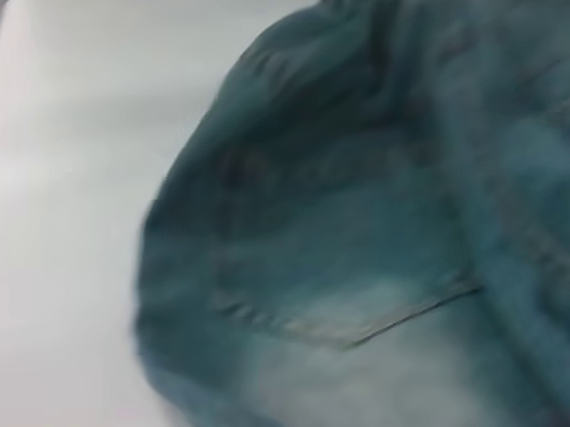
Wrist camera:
> Let me know the depth of point (59, 86).
About 61.1 centimetres
> Depth to point (471, 393), please.
About 34.4 centimetres
> what is distance between point (221, 73) and point (510, 77)
About 18.0 centimetres
> Is point (496, 286) at less than 20 centimetres from the camera?
No
> Is point (510, 77) further away from the camera than point (216, 293)?
Yes
> Could you work out the distance between point (200, 218) and point (59, 86)?
About 20.2 centimetres
> Straight-line distance, point (496, 286) to point (216, 293)?
About 11.6 centimetres
